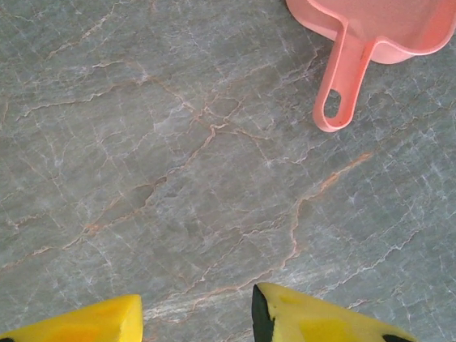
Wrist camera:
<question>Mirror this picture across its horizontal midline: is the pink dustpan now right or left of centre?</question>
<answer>Right</answer>
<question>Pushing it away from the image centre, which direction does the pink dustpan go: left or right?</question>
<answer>Right</answer>
